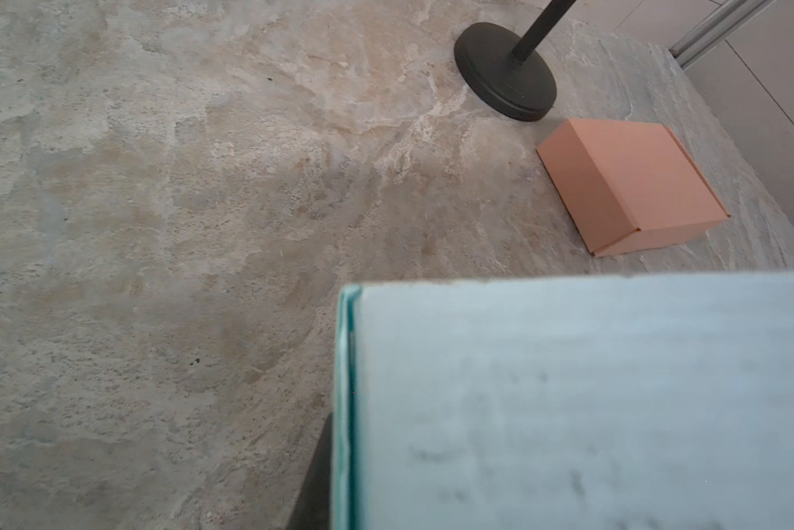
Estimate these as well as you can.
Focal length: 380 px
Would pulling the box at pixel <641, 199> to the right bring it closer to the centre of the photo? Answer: no
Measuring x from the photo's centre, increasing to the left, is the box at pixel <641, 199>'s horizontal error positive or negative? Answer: negative
